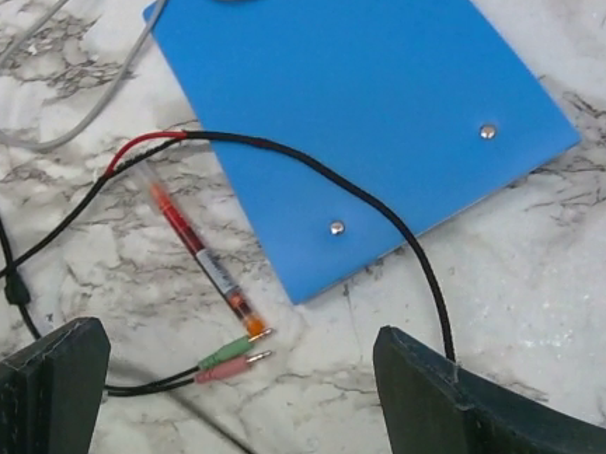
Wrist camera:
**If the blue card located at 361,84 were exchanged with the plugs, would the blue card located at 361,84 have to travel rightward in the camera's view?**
No

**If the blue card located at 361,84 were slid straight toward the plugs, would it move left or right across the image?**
Left

